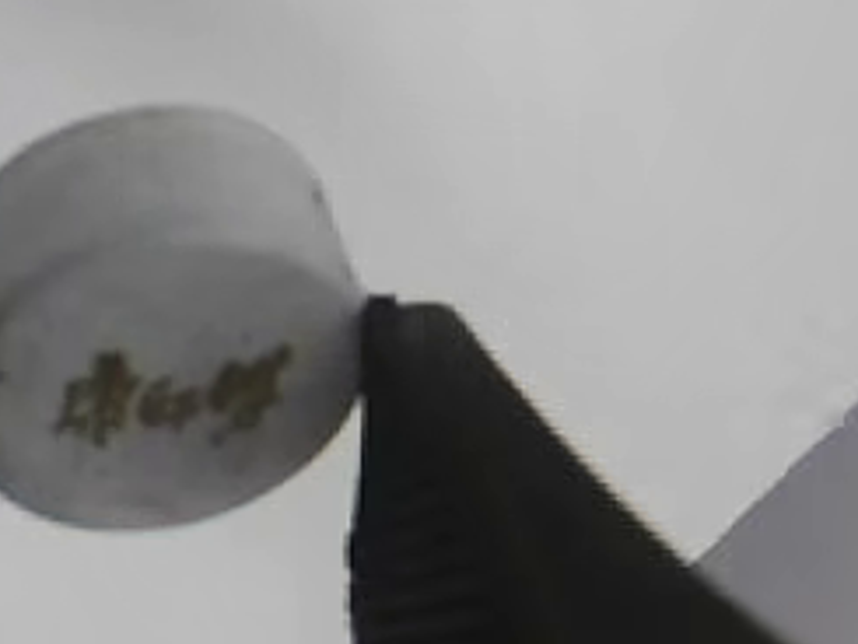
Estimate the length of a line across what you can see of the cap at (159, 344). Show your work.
Real size ≈ 2.7 cm
Opposite edges: (126, 113), (186, 521)
Size in the image = √((186 - 126)² + (521 - 113)²) = 412 px
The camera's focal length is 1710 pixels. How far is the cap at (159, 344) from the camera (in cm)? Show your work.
Distance = focal length × real size / size in the image = 1710 × 2.7 / 412 = 11.2 cm
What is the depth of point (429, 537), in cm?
9.5
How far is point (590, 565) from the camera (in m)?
0.085
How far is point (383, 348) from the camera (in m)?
0.110
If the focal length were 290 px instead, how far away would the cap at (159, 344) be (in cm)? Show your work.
Distance = focal length × real size / size in the image = 290 × 2.7 / 412 = 1.9 cm
